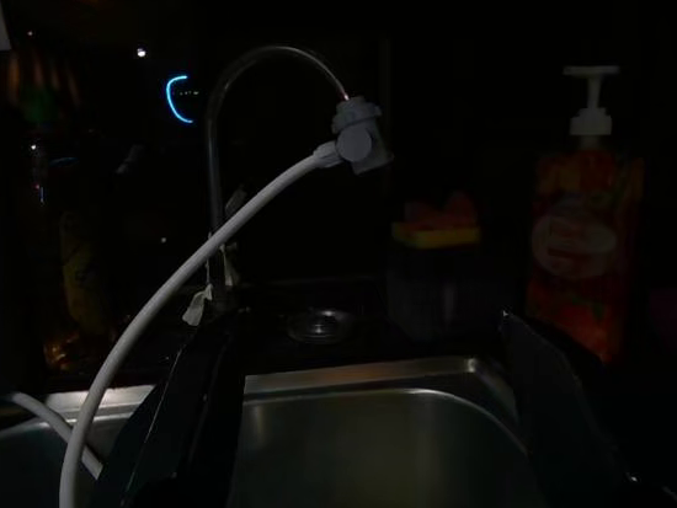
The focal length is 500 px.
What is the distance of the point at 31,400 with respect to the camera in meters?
0.453

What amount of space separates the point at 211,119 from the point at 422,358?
32.1cm

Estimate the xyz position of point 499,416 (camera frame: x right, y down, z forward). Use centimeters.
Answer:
(14.6, 14.8, 44.9)

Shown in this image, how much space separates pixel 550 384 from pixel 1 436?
1.684ft

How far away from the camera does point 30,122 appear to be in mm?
455

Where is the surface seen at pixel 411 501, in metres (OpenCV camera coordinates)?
(0.074, 0.249, 0.497)

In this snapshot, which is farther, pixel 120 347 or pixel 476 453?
pixel 476 453

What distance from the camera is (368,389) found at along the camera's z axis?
491 millimetres

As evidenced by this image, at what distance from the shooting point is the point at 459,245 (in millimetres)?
515

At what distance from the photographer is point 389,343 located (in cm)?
53.9

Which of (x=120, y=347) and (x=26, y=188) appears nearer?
(x=120, y=347)

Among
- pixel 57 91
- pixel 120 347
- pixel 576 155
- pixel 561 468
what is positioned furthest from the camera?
pixel 57 91

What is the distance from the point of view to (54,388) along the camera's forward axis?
47.4 cm

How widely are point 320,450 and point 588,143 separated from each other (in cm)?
38.3

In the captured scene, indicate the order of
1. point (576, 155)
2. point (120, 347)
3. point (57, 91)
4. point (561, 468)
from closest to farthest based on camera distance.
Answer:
point (561, 468) → point (120, 347) → point (576, 155) → point (57, 91)

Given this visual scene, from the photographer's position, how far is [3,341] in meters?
0.440

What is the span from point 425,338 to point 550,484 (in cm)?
46.5

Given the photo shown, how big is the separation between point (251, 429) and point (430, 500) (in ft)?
0.626

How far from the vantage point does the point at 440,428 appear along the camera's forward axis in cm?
48.2

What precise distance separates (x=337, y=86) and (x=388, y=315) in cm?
27.7

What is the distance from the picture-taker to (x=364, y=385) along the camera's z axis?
494 mm

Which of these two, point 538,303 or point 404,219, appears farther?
point 404,219

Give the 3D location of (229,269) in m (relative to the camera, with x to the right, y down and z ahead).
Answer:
(-0.109, 0.016, 0.493)
